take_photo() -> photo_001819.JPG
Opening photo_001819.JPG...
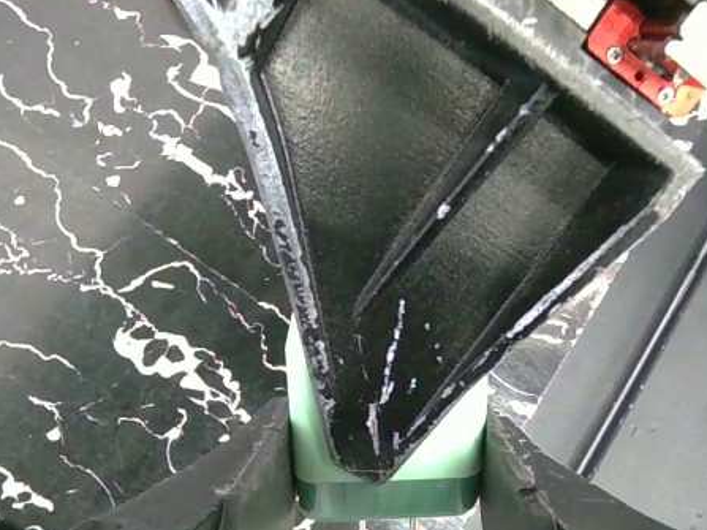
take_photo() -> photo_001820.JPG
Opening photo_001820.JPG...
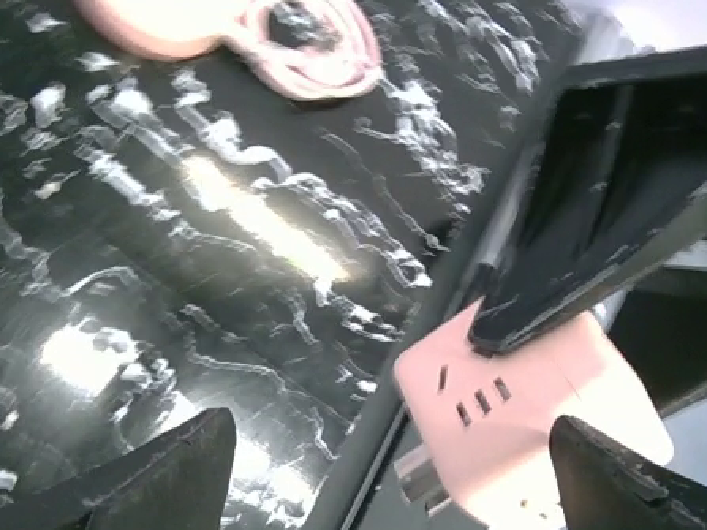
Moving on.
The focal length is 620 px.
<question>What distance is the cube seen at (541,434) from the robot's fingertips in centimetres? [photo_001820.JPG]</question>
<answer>3.9</answer>
